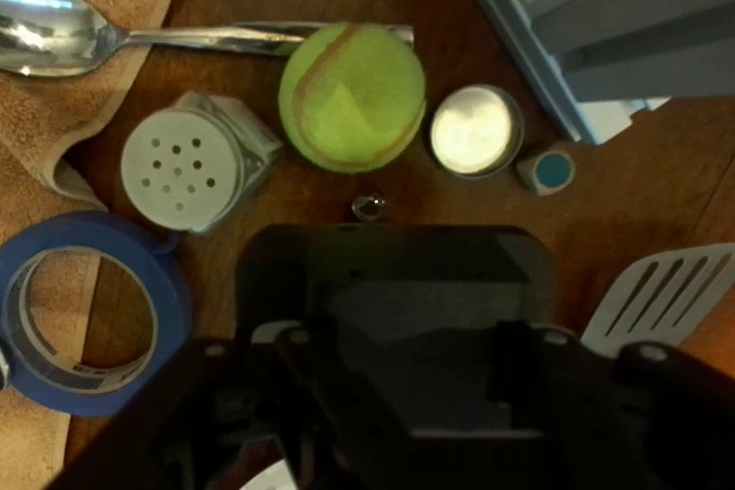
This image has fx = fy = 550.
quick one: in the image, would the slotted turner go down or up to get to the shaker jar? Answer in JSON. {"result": "up"}
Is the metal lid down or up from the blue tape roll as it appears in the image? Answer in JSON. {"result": "up"}
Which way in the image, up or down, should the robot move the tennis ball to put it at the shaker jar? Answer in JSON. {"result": "down"}
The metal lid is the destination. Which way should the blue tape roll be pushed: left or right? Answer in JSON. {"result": "right"}
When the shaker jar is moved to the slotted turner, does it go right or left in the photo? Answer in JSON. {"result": "right"}
